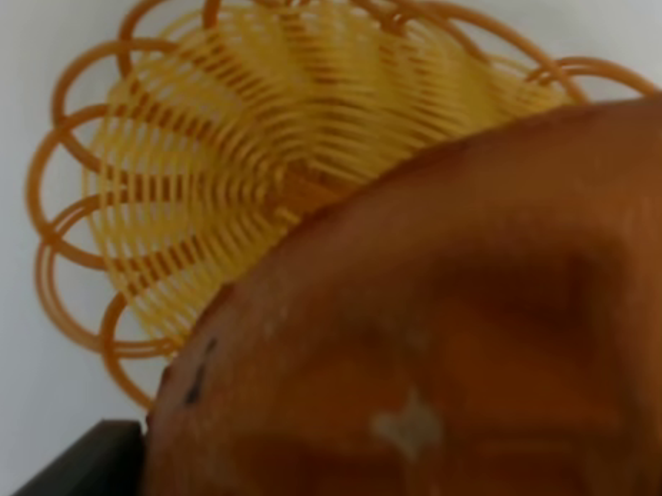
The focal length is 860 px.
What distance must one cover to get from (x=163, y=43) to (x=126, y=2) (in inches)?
2.15

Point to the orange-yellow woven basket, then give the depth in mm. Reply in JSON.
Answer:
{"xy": [195, 196], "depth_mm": 254}

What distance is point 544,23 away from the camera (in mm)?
245

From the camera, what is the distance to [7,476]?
0.321ft

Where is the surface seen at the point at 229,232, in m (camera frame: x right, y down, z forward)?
(-0.030, -0.005, 0.254)

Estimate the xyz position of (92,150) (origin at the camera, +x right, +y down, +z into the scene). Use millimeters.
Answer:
(-65, -26, 241)

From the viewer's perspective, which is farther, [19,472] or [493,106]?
[493,106]

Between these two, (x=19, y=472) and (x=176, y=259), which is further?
(x=176, y=259)

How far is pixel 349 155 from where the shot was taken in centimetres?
24.5

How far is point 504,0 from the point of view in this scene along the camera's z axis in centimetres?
24.8

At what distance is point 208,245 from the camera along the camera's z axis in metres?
0.25

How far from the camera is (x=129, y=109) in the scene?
0.786ft

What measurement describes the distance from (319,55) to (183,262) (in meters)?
0.07

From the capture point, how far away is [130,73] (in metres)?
0.24

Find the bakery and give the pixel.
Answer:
[451,396]

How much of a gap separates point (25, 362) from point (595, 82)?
19.7 cm

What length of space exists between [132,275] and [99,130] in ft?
0.13

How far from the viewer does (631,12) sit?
0.24 m
